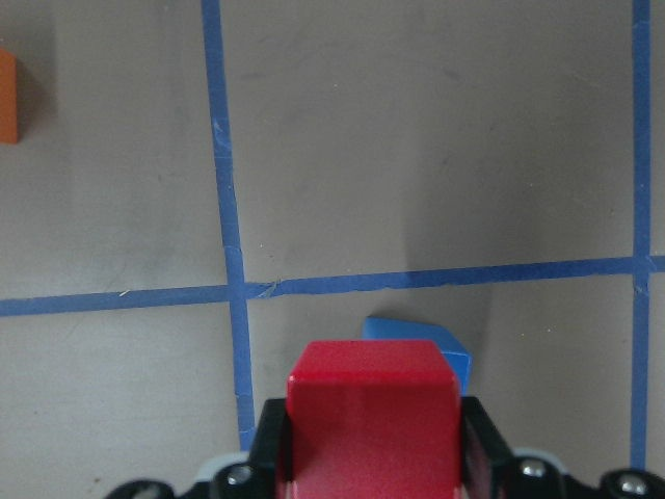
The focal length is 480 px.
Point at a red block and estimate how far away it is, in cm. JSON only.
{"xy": [372, 405], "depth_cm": 14.1}
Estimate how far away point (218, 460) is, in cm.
28.8
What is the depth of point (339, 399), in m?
0.142
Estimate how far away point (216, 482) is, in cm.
10.8
